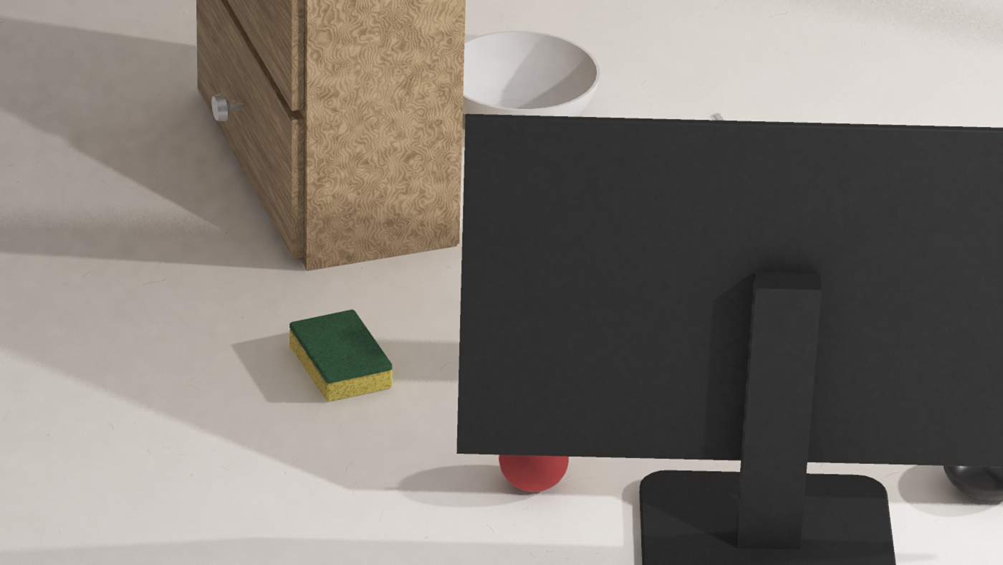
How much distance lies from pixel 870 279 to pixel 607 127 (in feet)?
0.878

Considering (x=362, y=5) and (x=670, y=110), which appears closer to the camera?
(x=362, y=5)

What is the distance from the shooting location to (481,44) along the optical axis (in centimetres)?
427.3

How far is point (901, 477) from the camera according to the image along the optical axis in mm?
3744

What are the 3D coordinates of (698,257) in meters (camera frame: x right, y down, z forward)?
(0.165, -0.021, 3.499)

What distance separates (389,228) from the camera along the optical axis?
4.004 m

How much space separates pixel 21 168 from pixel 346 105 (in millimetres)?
404

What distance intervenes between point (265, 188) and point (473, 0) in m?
0.488

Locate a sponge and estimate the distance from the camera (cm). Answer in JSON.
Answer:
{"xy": [340, 355], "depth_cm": 383.4}

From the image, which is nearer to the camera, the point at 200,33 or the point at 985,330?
the point at 985,330

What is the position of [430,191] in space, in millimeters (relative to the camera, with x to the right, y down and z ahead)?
(-67, -87, 3997)

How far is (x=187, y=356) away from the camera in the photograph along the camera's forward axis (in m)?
3.872

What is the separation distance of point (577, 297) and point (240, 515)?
0.380 m

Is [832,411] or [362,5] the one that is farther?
[362,5]

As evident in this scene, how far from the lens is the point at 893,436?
3.599 m

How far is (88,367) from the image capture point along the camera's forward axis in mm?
3853

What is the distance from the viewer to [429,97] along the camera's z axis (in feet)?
12.923

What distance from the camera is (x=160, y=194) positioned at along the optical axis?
4.106 m
